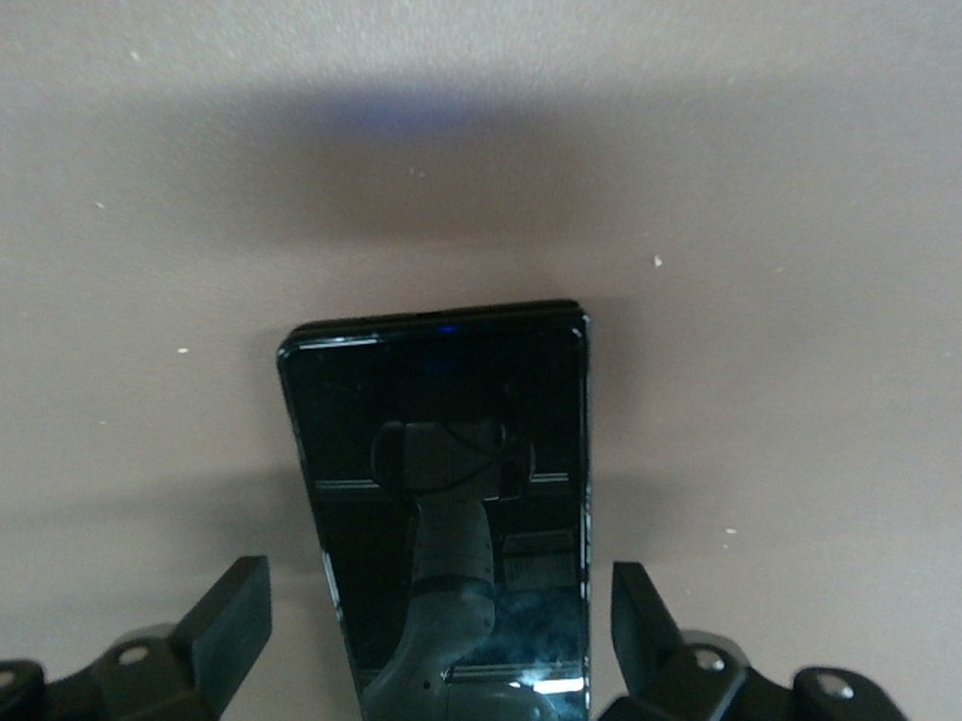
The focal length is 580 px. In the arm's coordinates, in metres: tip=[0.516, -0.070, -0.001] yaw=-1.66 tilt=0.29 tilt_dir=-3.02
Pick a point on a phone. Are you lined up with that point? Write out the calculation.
Phone: pixel (444, 509)
Going straight down, the gripper lands at: (446, 574)
Error right in the image ~ 0.001 m
Error up in the image ~ 0.027 m
Image right, in the arm's axes = (cos(yaw), sin(yaw)) = (cos(-1.66), sin(-1.66)) = (-0.089, -0.996)
Image up, in the arm's axes = (-sin(yaw), cos(yaw)) = (0.996, -0.089)
Move = error right * image right + error up * image up = 0.001 * (-0.089, -0.996) + 0.027 * (0.996, -0.089) = (0.027, -0.003) m
New position = tip + move = (0.516, -0.070) + (0.027, -0.003) = (0.543, -0.073) m
Distance to move = sqrt(0.027**2 + (-0.003)**2) = 0.027 m
Lined up (within 0.02 m)? 0.027 >= 0.02, so no
